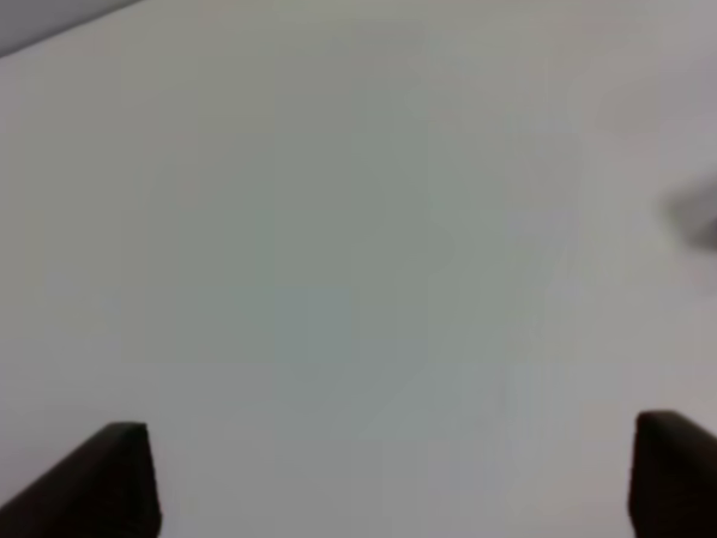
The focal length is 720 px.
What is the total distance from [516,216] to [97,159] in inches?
10.05

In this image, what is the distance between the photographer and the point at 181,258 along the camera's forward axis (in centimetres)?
42.0

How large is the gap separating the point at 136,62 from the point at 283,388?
24.2 cm

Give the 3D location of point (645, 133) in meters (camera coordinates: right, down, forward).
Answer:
(0.172, -0.081, 0.440)

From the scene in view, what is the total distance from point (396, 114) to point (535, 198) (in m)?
0.101

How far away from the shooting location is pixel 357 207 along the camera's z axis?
42.8cm

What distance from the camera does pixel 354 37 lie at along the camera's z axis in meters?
0.478

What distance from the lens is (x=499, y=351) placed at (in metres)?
0.388

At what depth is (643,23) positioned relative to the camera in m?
0.471

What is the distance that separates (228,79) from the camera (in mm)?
469

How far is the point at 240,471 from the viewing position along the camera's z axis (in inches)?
14.51

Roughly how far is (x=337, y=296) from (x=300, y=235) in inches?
1.76

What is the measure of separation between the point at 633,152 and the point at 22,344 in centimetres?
36.6

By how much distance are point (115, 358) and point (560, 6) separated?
35.4 cm

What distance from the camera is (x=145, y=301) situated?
0.410 meters

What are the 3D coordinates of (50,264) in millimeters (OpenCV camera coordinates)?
(-177, -3, 422)

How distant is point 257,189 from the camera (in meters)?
0.436

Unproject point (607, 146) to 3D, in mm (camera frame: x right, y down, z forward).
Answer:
(149, -73, 438)
